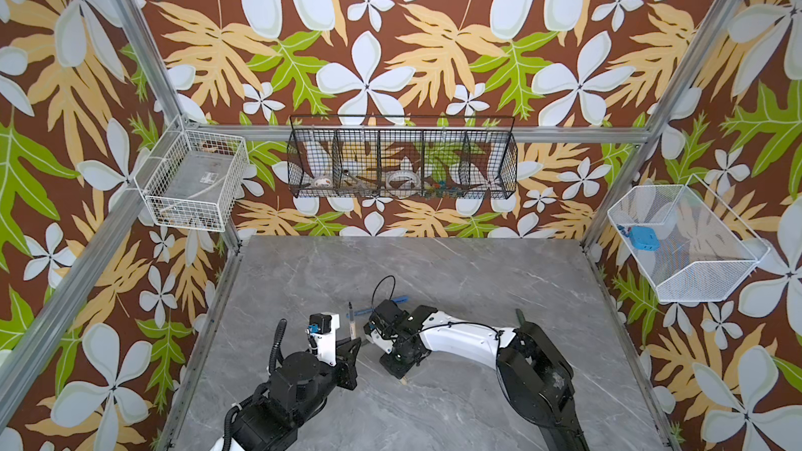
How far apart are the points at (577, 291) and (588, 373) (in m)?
0.266
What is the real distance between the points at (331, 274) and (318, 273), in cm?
4.2
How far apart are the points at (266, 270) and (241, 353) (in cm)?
28.7
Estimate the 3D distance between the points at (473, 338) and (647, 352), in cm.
67.4
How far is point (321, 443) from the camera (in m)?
0.838
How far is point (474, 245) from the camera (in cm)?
122.7
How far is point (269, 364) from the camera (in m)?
0.535
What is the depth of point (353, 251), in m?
1.214
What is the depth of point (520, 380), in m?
0.529
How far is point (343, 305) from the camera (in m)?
1.070
